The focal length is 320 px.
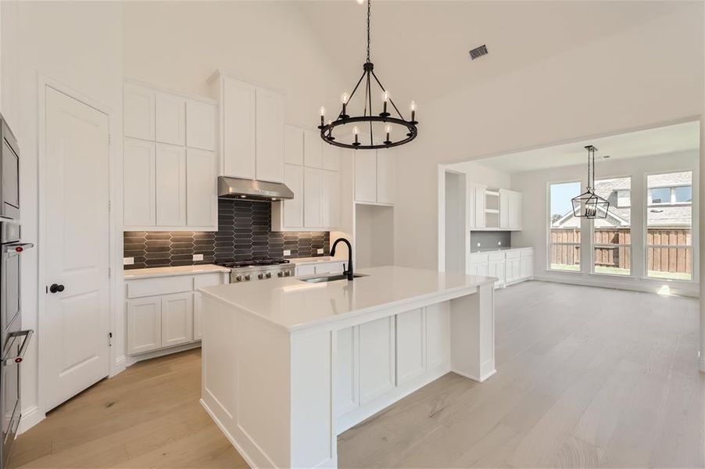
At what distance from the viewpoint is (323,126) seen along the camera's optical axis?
2480 millimetres

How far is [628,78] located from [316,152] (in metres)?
3.75

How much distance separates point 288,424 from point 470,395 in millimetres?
1625

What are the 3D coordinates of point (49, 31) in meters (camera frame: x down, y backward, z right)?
(-1.51, -2.37, -2.25)

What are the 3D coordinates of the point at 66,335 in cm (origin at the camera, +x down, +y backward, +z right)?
(78, -247, -222)

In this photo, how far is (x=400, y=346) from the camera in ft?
8.05

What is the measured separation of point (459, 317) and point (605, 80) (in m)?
2.97

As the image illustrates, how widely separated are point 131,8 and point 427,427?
495 cm

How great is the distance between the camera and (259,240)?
4578 mm

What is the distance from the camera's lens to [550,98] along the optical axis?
377 cm

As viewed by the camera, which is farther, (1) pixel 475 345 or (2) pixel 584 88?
(2) pixel 584 88

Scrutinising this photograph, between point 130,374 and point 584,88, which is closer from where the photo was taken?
point 130,374

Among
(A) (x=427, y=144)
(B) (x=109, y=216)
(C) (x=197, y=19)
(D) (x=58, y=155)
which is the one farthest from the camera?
(A) (x=427, y=144)

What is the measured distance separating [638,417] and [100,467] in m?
3.39

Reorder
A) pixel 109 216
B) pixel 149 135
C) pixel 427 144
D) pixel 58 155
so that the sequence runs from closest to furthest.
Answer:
pixel 58 155 < pixel 109 216 < pixel 149 135 < pixel 427 144

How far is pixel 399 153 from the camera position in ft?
18.4

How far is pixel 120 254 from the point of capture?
2994 mm

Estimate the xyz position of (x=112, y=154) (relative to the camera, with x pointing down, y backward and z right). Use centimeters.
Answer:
(-73, -290, -218)

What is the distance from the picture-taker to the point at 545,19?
3475mm

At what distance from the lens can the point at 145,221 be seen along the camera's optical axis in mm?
3365

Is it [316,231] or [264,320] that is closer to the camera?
[264,320]

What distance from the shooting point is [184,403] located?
242cm

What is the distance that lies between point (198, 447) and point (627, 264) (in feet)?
28.9
